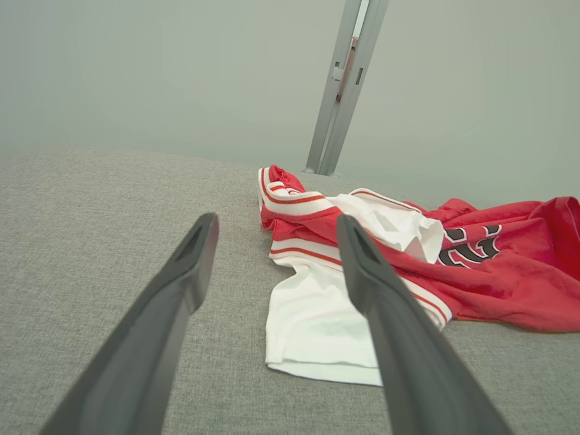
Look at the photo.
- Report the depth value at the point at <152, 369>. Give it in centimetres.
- 5.9cm.
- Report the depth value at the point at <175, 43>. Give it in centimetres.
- 59.0cm.
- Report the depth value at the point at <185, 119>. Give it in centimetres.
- 68.3cm.
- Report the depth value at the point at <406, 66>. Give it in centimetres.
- 65.1cm.
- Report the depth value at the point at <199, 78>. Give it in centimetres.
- 63.4cm.
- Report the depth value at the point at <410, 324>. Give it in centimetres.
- 6.9cm.
